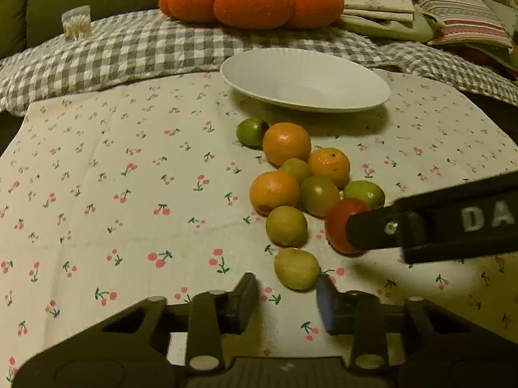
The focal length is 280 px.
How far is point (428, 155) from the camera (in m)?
0.286
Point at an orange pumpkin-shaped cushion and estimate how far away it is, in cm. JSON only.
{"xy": [253, 1], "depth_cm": 33.2}
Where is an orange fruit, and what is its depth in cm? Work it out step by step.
Location: (285, 139)
Opposite edges: (262, 147), (309, 138)
Apparent size = √((309 − 262)² + (147 − 138)²) = 48 px
Real size ≈ 4.0 cm
Depth = focal length × real size / apparent size = 280 × 4.0 / 48 = 23.3 cm
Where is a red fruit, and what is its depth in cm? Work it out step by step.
Location: (335, 221)
Opposite edges: (336, 250), (352, 198)
Apparent size = √((352 − 336)² + (250 − 198)²) = 54 px
Real size ≈ 3.6 cm
Depth = focal length × real size / apparent size = 280 × 3.6 / 54 = 18.7 cm
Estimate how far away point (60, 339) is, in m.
0.121
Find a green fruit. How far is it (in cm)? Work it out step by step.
Location: (365, 190)
Opposite edges: (346, 185), (385, 200)
Apparent size = √((385 − 346)² + (200 − 185)²) = 42 px
Real size ≈ 3.2 cm
Depth = focal length × real size / apparent size = 280 × 3.2 / 42 = 21.3 cm
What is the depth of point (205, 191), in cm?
21.8
